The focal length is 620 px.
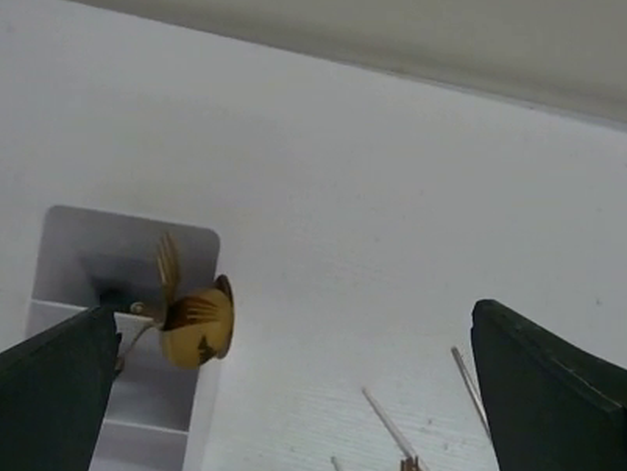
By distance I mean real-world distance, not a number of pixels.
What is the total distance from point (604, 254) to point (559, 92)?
0.532 ft

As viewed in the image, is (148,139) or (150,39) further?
(150,39)

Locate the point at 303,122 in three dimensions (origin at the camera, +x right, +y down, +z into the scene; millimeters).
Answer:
(-8, -94, 515)

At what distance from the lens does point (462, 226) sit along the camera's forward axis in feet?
1.588

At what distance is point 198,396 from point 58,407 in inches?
9.34

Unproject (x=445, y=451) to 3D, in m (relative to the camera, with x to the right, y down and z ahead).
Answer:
(0.088, 0.144, 0.409)

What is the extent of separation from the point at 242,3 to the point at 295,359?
311 mm

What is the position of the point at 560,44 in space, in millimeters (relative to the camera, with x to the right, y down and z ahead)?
(203, -157, 504)

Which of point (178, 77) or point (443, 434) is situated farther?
point (178, 77)

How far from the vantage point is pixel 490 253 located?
1.560 ft

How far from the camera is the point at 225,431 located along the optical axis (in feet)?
1.322

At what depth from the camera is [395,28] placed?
525mm

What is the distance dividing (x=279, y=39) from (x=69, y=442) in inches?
19.37

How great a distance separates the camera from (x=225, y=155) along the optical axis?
1.623 feet

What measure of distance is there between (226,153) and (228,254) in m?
0.088

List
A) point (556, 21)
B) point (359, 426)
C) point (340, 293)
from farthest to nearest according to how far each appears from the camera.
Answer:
point (556, 21) → point (340, 293) → point (359, 426)

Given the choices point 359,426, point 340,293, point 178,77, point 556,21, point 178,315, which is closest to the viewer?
point 178,315

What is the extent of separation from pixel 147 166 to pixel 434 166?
23.1 cm

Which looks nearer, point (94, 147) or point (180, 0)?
point (94, 147)

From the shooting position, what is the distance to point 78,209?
0.317 metres

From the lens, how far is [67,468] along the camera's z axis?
0.118 meters

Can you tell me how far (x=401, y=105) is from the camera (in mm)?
530

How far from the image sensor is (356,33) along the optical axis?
541 mm
